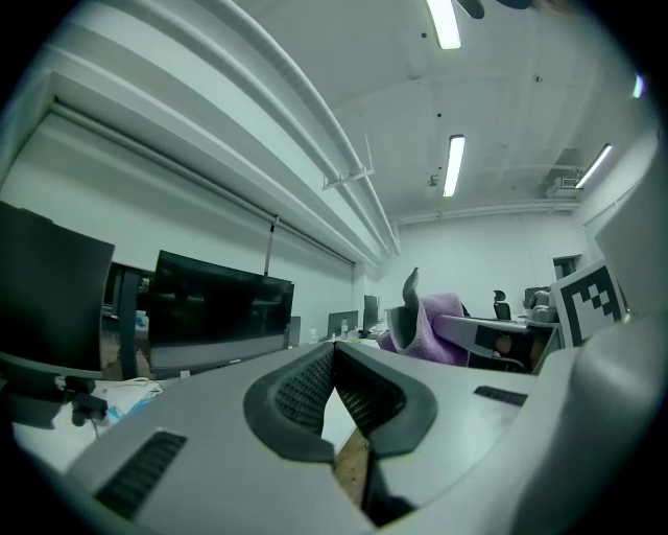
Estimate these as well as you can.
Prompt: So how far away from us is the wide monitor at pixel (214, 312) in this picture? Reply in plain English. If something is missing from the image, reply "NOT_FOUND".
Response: The depth is 49 centimeters.

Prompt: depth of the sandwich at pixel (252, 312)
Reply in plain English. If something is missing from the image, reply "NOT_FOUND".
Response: NOT_FOUND

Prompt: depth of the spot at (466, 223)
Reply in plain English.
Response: 292 centimeters, roughly.

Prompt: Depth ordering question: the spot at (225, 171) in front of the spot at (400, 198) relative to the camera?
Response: Yes.

